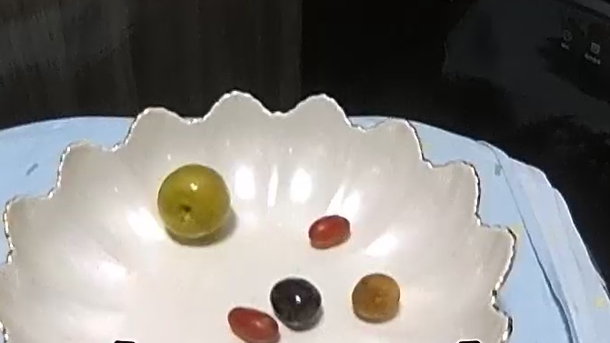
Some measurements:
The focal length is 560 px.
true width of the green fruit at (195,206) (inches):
1.8
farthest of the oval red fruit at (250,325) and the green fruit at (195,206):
green fruit
